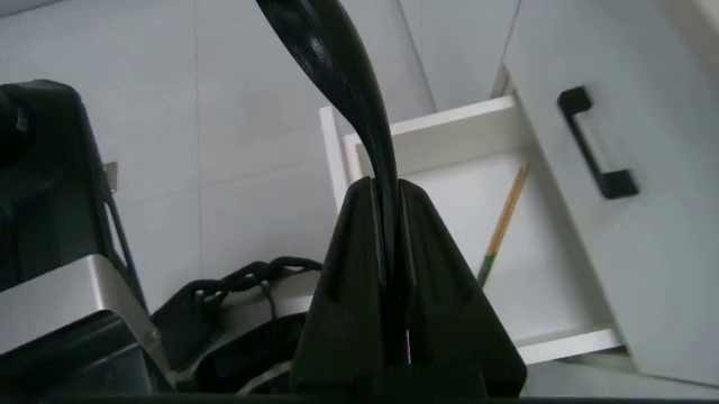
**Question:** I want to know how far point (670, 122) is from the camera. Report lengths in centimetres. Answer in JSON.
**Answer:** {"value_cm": 23.5}

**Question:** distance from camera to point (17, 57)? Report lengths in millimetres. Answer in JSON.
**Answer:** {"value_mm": 1563}

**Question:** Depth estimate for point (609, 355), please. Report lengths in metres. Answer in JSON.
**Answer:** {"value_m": 0.393}

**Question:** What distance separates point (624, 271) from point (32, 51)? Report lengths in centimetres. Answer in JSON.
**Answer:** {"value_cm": 214.5}

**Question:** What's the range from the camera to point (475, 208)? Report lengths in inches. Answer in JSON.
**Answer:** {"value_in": 23.4}

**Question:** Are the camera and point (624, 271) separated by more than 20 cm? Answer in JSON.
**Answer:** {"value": true}

